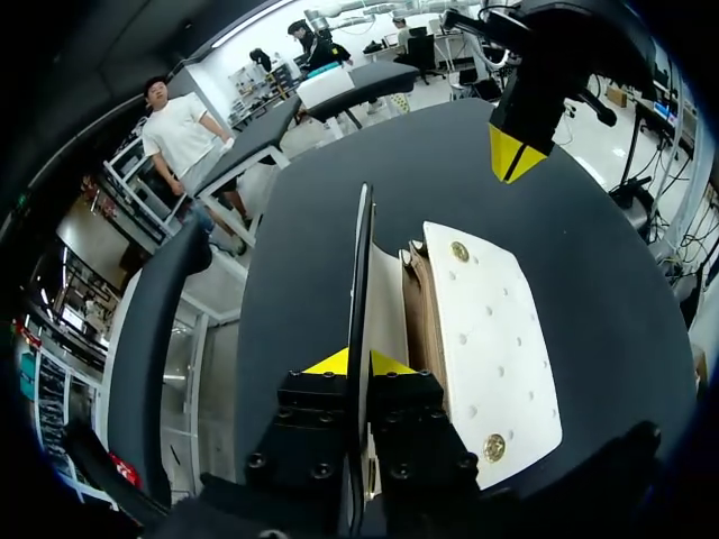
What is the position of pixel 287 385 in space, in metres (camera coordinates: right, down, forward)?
(-0.027, 0.044, 0.078)

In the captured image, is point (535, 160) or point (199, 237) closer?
point (535, 160)

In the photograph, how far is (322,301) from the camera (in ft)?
1.15

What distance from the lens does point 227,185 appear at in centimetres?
139.8

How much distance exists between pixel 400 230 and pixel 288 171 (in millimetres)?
507

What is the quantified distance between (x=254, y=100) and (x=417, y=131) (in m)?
5.36

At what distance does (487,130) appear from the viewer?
425mm

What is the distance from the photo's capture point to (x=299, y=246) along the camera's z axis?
1.461 feet

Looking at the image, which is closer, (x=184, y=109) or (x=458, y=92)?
(x=184, y=109)

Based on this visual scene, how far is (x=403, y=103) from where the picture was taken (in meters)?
1.47

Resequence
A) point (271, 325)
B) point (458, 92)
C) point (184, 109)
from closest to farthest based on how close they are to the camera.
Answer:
point (271, 325) → point (184, 109) → point (458, 92)

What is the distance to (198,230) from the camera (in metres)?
0.89

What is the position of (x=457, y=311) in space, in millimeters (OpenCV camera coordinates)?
(65, 29, 145)

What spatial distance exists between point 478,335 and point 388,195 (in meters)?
0.33

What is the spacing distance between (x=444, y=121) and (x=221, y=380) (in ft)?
5.93

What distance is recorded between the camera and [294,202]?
0.55m

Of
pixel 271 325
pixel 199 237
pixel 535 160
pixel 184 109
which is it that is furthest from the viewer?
pixel 184 109

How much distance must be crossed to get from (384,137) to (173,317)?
0.94 metres

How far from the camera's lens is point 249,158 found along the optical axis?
118.9 centimetres

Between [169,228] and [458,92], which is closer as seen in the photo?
[458,92]

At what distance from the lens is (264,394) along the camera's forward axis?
0.30 m

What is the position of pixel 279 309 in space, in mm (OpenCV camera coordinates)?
(-132, 69, 376)

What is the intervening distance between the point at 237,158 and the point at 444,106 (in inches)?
47.32
